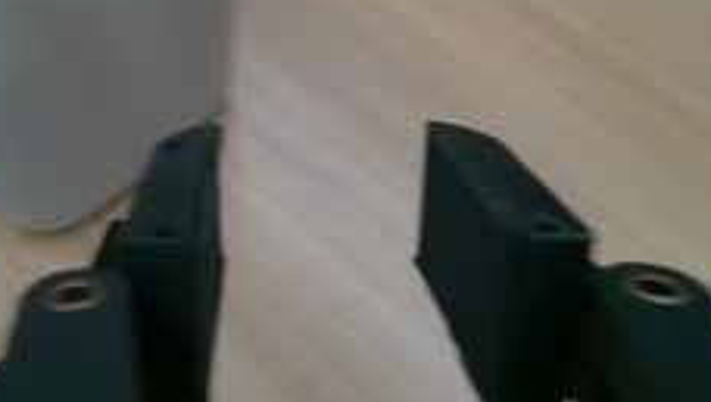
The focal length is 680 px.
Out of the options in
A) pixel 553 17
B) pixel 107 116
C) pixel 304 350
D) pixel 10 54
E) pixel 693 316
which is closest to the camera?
pixel 693 316

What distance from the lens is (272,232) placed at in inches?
8.99

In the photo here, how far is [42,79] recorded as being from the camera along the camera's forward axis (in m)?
0.161

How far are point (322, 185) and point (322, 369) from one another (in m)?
0.064

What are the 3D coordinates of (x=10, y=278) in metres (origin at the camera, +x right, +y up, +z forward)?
(-0.109, -0.025, 0.205)

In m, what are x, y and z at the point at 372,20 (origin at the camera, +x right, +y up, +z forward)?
(0.007, 0.077, 0.284)

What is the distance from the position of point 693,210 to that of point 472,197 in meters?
0.205

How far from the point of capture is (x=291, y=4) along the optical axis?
0.282 meters

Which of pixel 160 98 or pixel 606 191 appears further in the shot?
pixel 606 191

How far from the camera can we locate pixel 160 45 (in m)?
0.188

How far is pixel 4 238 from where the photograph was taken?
8.29 inches

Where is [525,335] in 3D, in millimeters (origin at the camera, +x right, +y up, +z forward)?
(18, -15, 80)

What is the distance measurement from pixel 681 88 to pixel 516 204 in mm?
242

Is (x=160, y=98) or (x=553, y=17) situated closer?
(x=160, y=98)

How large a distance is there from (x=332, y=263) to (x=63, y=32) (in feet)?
0.371

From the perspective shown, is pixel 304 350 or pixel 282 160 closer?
pixel 304 350

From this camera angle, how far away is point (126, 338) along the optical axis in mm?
62

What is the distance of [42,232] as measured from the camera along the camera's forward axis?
214 mm

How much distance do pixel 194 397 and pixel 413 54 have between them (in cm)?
22.1

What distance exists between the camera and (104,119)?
0.188 meters

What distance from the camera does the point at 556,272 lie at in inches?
3.02

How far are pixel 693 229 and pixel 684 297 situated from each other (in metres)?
0.203

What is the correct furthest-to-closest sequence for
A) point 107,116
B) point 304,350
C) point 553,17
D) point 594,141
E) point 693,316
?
point 553,17 → point 594,141 → point 304,350 → point 107,116 → point 693,316
